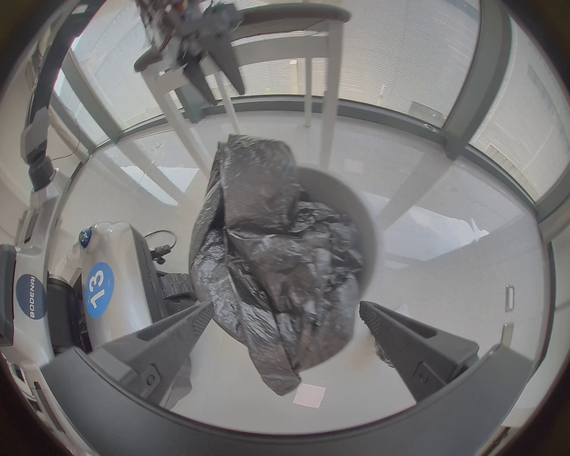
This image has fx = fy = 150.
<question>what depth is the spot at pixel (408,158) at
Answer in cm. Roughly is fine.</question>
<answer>50 centimetres</answer>
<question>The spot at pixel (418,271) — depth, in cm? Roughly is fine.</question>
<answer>33 centimetres</answer>
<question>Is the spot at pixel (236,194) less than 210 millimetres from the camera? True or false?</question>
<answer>true</answer>
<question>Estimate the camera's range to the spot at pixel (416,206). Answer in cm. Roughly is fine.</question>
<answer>41 centimetres</answer>
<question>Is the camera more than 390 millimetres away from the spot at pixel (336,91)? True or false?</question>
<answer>false</answer>
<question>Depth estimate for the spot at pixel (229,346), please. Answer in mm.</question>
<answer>315 millimetres</answer>
